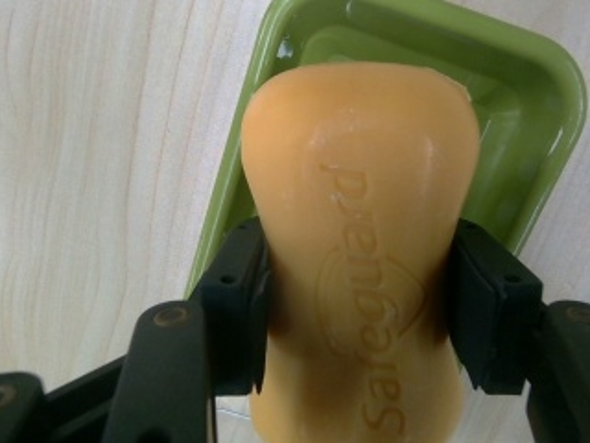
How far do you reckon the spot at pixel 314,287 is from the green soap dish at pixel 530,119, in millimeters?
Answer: My estimate is 88 mm.
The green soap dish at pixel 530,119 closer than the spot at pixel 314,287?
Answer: no
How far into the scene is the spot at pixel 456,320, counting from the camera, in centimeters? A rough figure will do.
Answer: Estimated at 8 cm.
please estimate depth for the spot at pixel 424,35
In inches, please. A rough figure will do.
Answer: The depth is 5 in.
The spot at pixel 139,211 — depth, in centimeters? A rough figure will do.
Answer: About 16 cm from the camera.
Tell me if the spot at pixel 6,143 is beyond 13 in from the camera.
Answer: no
